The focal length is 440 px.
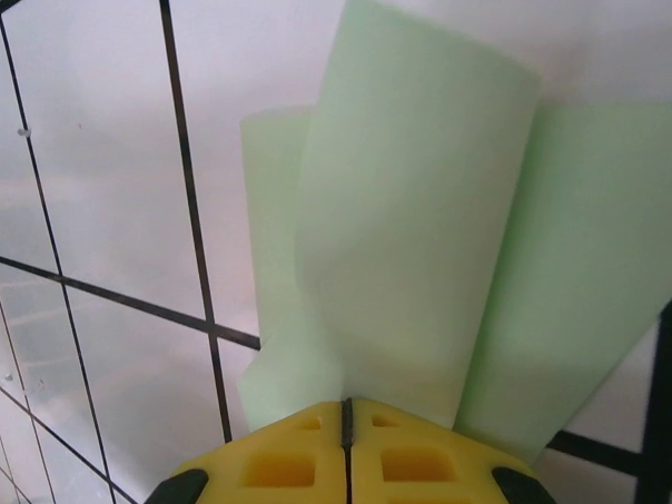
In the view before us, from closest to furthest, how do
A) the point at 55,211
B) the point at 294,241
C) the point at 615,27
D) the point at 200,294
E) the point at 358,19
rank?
1. the point at 615,27
2. the point at 358,19
3. the point at 294,241
4. the point at 200,294
5. the point at 55,211

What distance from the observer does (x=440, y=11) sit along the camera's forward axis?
6.4cm

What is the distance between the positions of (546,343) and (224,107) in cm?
7.9

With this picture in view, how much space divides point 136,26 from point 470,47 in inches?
3.41

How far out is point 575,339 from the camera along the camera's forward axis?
0.063 m

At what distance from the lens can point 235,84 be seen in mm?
93

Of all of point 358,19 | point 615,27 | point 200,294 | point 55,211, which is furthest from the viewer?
point 55,211

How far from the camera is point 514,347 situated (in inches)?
2.72

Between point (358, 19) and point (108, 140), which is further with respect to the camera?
point (108, 140)

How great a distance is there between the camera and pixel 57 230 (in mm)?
171

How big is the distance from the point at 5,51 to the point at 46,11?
4.1 centimetres

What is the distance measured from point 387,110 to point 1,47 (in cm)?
16.5

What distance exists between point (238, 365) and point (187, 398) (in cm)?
3.5

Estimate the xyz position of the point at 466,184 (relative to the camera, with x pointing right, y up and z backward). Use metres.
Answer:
(0.021, 0.011, -0.070)

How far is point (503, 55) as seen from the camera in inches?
2.38

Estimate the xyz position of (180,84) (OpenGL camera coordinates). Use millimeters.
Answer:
(-37, 40, -104)

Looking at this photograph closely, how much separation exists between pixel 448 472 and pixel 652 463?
0.028 m

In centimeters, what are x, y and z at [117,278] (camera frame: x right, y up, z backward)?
(-7.4, -0.9, -14.9)

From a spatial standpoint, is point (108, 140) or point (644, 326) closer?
point (644, 326)

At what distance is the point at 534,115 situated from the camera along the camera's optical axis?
6.1 cm

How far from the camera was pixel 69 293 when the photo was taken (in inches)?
7.03

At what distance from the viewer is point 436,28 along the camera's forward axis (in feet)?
0.216

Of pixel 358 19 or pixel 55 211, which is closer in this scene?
pixel 358 19
